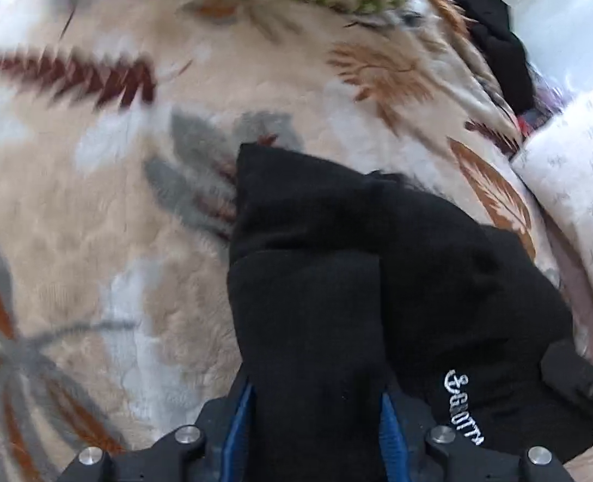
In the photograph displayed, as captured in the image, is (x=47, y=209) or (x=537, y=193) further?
(x=537, y=193)

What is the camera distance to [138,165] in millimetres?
172

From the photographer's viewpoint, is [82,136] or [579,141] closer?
[82,136]

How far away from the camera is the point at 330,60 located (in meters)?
0.300

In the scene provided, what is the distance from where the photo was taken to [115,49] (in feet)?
0.671

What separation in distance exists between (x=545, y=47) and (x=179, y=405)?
3.296 feet

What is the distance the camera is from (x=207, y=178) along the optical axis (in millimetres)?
188

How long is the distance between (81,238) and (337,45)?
318 millimetres

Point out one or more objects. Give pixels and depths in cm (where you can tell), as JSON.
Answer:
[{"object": "black pants", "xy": [318, 302]}, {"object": "leaf-patterned blanket", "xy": [62, 248], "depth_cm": 13.6}]

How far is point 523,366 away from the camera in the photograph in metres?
0.099

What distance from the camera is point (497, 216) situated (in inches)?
11.92

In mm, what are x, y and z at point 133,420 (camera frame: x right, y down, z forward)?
(-72, 75, 117)

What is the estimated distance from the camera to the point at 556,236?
1.134ft

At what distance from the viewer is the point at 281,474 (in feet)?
0.295

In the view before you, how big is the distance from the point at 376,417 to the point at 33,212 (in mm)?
186

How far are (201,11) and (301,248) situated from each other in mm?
286

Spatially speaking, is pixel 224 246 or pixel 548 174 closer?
pixel 224 246

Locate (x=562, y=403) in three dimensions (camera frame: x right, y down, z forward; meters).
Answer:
(0.107, 0.061, 0.090)
